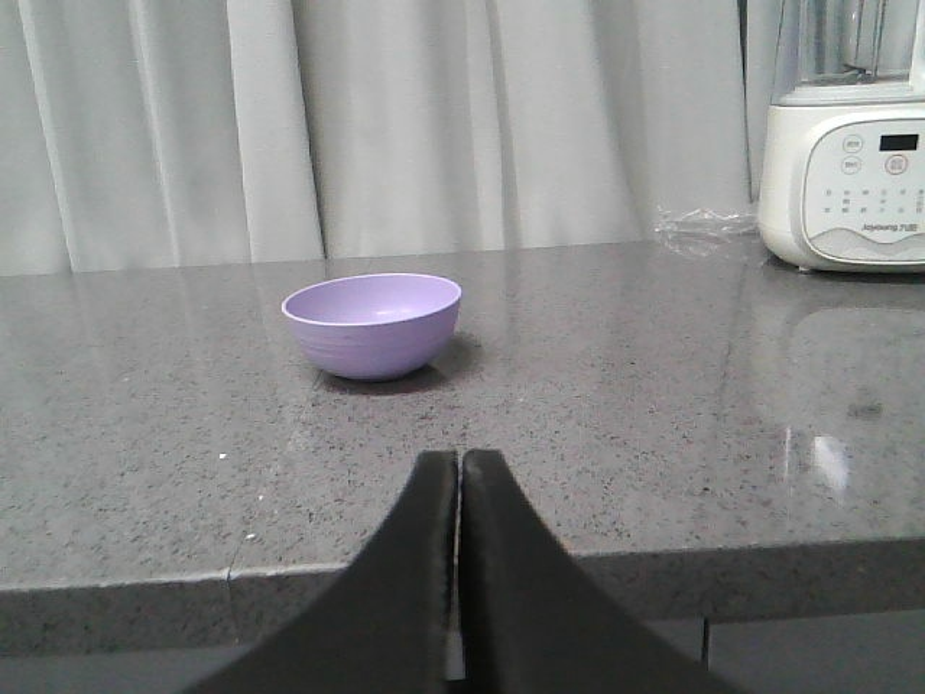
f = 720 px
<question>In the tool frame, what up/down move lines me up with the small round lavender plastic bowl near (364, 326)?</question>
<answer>10.0 cm down</answer>
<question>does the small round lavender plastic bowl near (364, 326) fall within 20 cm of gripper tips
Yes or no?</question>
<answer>no</answer>
